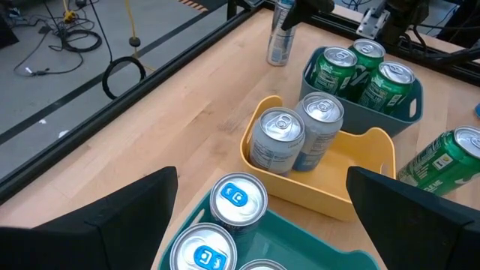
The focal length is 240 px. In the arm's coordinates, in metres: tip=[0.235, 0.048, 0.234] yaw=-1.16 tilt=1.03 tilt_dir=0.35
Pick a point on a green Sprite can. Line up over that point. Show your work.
Green Sprite can: at (334, 68)
Where the gripper would land: below the image
Offset right in the image ≈ 0.147 m
Offset up in the image ≈ 0.273 m
Image right, in the arm's axes = (cos(yaw), sin(yaw)) = (cos(-1.16), sin(-1.16)) = (0.399, -0.917)
Image up, in the arm's axes = (-sin(yaw), cos(yaw)) = (0.917, 0.399)
Move = offset right * image right + offset up * image up = 0.147 * (0.399, -0.917) + 0.273 * (0.917, 0.399) = (0.309, -0.026) m
New position = tip + move = (0.235, 0.048) + (0.309, -0.026) = (0.544, 0.022) m
Distance to move = sqrt(0.309^2 + (-0.026)^2) = 0.310 m
Already lined up (within 0.02 m)? 0.310 >= 0.02, so no
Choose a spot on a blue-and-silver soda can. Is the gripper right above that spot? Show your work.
Blue-and-silver soda can: at (319, 109)
Where the gripper would land: below the image
Offset right in the image ≈ 0.101 m
Offset up in the image ≈ 0.172 m
Image right, in the arm's axes = (cos(yaw), sin(yaw)) = (cos(-1.16), sin(-1.16)) = (0.399, -0.917)
Image up, in the arm's axes = (-sin(yaw), cos(yaw)) = (0.917, 0.399)
Move = offset right * image right + offset up * image up = 0.101 * (0.399, -0.917) + 0.172 * (0.917, 0.399) = (0.198, -0.024) m
New position = tip + move = (0.235, 0.048) + (0.198, -0.024) = (0.433, 0.024) m
Distance to move = sqrt(0.198^2 + (-0.024)^2) = 0.199 m
Lined up (within 0.02 m)? 0.199 >= 0.02, so no
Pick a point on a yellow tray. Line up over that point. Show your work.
Yellow tray: at (313, 193)
Where the gripper would land: below the image
Offset right in the image ≈ 0.099 m
Offset up in the image ≈ 0.084 m
Image right, in the arm's axes = (cos(yaw), sin(yaw)) = (cos(-1.16), sin(-1.16)) = (0.399, -0.917)
Image up, in the arm's axes = (-sin(yaw), cos(yaw)) = (0.917, 0.399)
Move = offset right * image right + offset up * image up = 0.099 * (0.399, -0.917) + 0.084 * (0.917, 0.399) = (0.117, -0.057) m
New position = tip + move = (0.235, 0.048) + (0.117, -0.057) = (0.352, -0.009) m
Distance to move = sqrt(0.117^2 + (-0.057)^2) = 0.130 m
Already lined up (within 0.02 m)? 0.130 >= 0.02, so no
